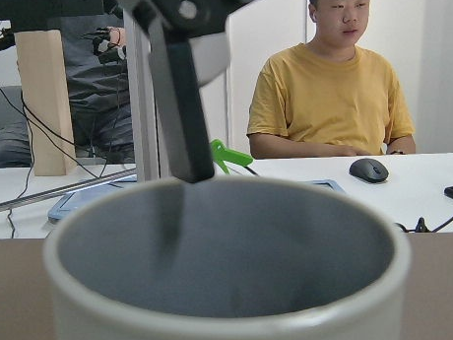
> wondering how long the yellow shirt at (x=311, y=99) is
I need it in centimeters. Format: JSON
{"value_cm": 53.0}
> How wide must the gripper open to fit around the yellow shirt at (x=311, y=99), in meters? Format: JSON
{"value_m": 0.281}
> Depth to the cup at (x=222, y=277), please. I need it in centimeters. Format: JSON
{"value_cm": 15.0}
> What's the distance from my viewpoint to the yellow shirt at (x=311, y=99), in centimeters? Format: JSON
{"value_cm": 156.0}
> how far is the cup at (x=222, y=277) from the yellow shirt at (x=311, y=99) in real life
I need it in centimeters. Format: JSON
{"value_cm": 148.9}
